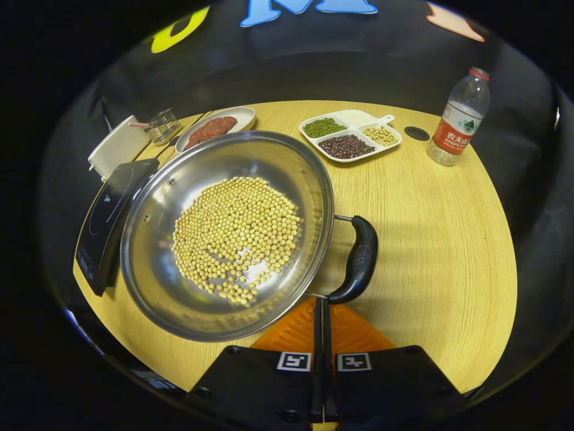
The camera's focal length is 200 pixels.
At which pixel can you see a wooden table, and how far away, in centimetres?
(441, 251), 17.0 cm
